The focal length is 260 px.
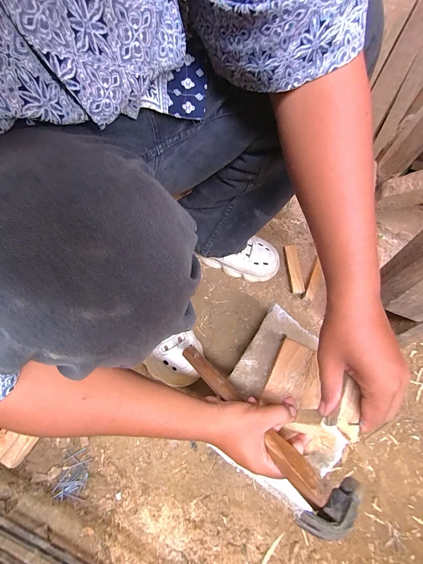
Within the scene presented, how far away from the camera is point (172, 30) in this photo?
9.23 inches

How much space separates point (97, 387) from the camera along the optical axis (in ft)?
0.877

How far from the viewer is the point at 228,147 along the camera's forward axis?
0.364 m

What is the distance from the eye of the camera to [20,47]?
152mm

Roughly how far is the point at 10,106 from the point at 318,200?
0.825ft

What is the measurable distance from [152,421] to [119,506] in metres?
0.288

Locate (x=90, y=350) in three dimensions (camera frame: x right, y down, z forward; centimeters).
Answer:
(-6.3, 3.6, 13.8)

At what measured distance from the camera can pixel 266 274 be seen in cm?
59.5

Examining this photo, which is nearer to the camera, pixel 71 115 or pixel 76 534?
pixel 71 115

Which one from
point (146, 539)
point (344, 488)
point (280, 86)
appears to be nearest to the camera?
point (280, 86)

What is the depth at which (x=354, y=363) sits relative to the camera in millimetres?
259

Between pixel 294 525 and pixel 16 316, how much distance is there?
0.548 m

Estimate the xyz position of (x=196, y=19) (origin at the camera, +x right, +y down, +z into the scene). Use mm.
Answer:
(-14, -247, 249)

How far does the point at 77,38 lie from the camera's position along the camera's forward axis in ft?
0.584

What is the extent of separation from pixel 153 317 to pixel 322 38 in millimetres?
251

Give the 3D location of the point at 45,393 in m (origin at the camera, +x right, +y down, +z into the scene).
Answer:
(-0.151, 0.102, 0.241)

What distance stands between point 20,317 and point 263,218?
41.3 cm

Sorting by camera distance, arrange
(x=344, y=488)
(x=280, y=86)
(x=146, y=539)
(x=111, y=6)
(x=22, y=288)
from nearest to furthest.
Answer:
(x=22, y=288) < (x=111, y=6) < (x=280, y=86) < (x=344, y=488) < (x=146, y=539)

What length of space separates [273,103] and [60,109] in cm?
20.5

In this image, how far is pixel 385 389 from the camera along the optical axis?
0.807 ft

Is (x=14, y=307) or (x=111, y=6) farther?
(x=111, y=6)

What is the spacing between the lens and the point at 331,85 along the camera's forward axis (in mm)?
229

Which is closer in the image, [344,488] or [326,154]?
[326,154]
